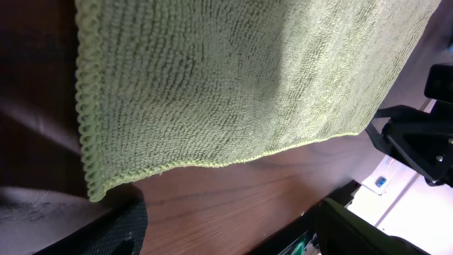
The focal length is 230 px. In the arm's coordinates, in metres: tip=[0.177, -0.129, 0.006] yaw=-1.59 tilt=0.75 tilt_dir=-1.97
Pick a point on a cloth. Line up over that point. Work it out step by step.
Cloth: pixel (222, 82)
Going straight down, the gripper lands at: (191, 171)
Gap right in the picture ≈ 0.015 m
Gap up in the picture ≈ 0.044 m
Picture right, in the arm's axes = (cos(yaw), sin(yaw)) = (cos(-1.59), sin(-1.59)) = (-0.019, -1.000)
Picture up, in the arm's axes = (-sin(yaw), cos(yaw)) = (1.000, -0.019)
Move = gap right × picture right + gap up × picture up = 0.015 × (-0.019, -1.000) + 0.044 × (1.000, -0.019) = (0.044, -0.016) m
Target = tip + move = (0.177, -0.129) + (0.044, -0.016) = (0.221, -0.145) m
Distance to move = √(0.044² + (-0.016)²) = 0.047 m
Lined up already (within 0.02 m)? 0.047 ≥ 0.02, so no
